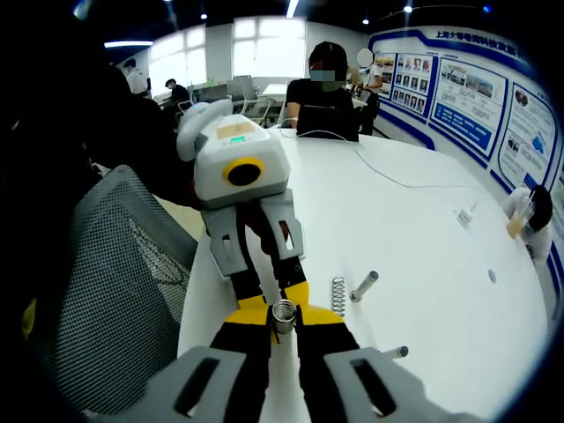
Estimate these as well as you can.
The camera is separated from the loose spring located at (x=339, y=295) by 21 centimeters.
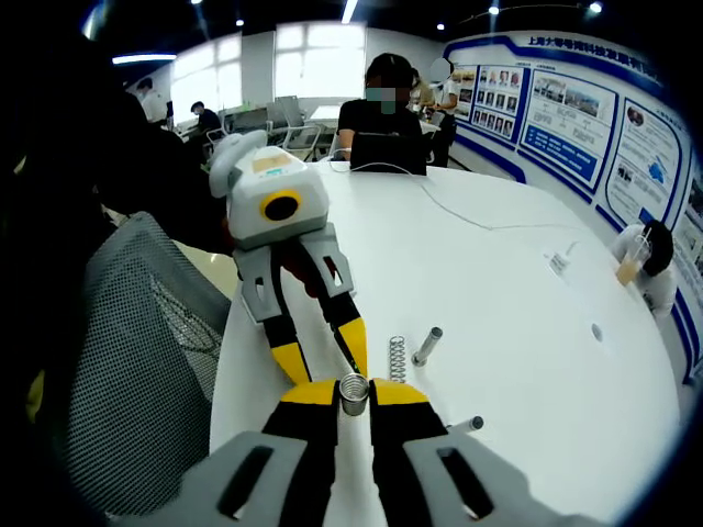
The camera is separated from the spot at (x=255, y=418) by 17 centimeters.
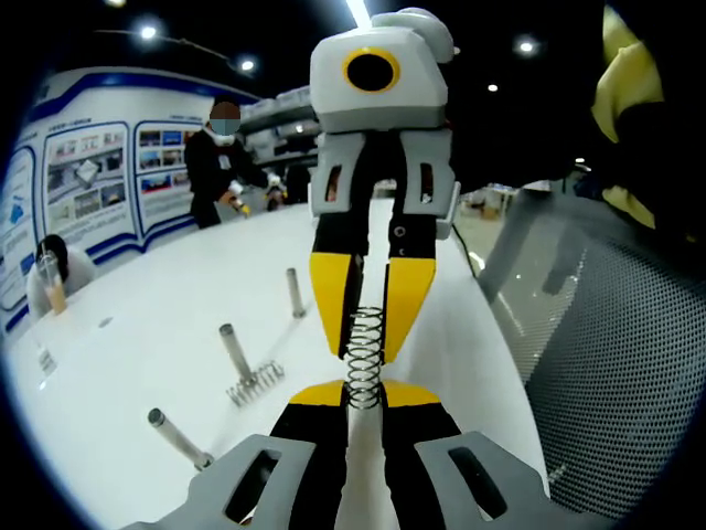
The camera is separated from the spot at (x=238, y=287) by 35 centimeters.
